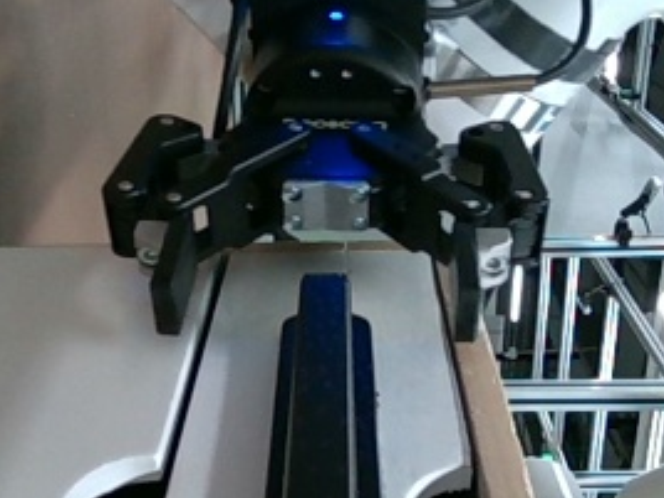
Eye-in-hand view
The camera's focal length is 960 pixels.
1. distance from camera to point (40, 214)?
Its depth is about 517 mm.
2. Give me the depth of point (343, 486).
The depth is 200 mm.
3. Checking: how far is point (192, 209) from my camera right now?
I'd say 313 mm.
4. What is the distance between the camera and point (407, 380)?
Somewhere near 289 mm.
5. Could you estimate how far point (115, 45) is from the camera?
692 mm or so.
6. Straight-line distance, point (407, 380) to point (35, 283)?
They're about 151 mm apart.
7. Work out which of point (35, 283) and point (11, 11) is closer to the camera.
It looks like point (35, 283) is nearer.
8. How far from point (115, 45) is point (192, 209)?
That's roughly 416 mm.
